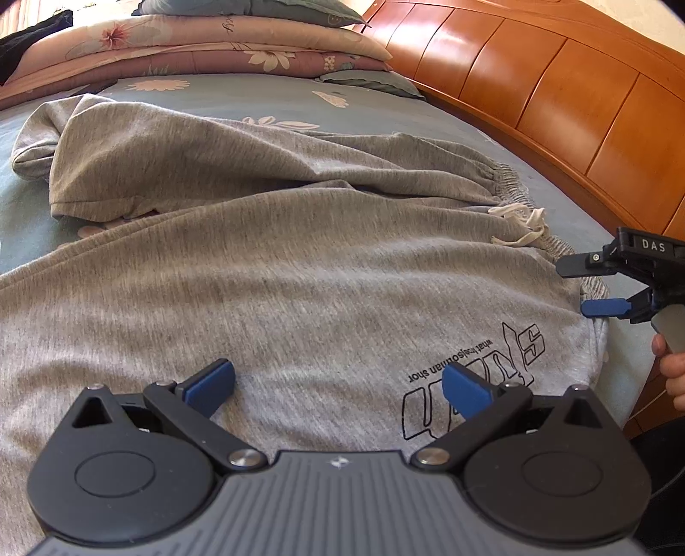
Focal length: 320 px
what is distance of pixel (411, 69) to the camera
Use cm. 102.2 cm
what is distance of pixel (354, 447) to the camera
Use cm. 12.7 cm
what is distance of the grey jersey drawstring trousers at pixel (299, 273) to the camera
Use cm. 18.7 cm
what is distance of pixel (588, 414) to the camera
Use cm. 6.6 cm
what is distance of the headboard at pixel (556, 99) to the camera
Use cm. 60.1 cm
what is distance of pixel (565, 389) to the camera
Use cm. 17.6 cm
